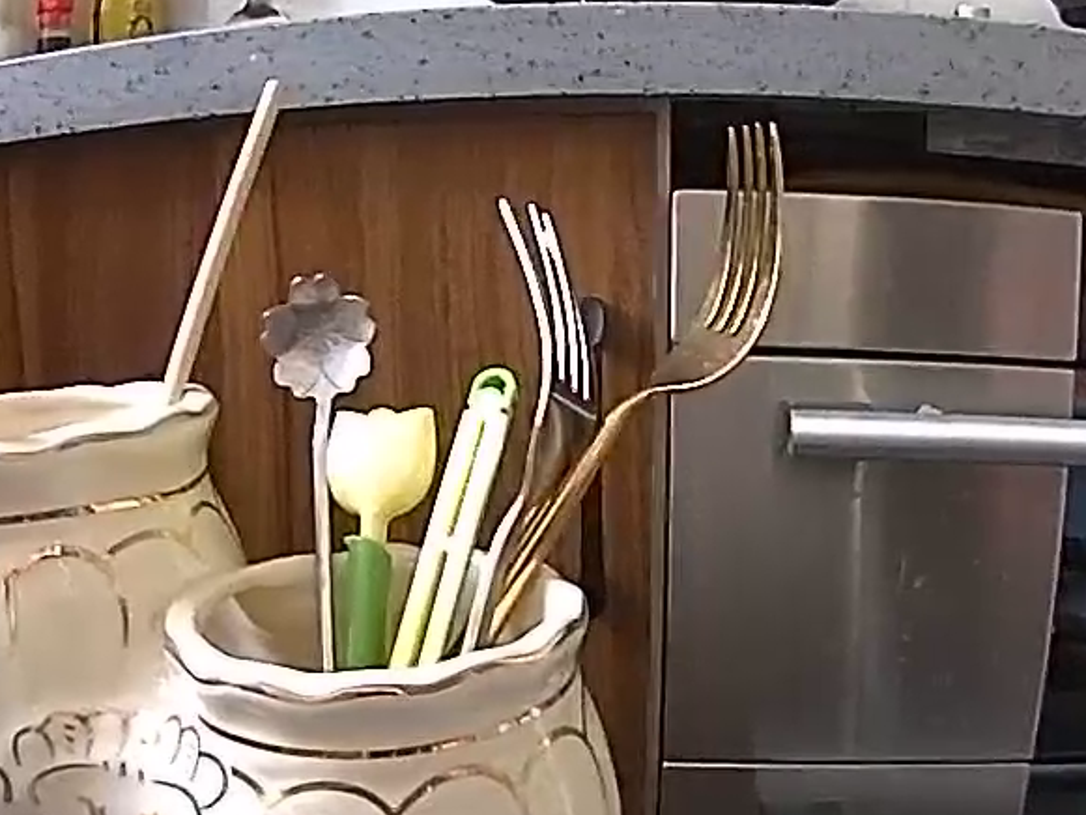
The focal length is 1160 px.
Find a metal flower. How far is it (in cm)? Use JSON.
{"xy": [316, 346], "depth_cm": 26.4}
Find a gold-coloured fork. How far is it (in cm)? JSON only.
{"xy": [733, 262], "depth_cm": 23.6}
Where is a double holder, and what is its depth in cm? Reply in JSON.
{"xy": [266, 752], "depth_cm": 19.1}
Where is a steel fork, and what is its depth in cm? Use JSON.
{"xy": [567, 376], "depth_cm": 23.4}
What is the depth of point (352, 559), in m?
0.248
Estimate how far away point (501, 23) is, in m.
0.474
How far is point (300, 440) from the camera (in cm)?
56.5
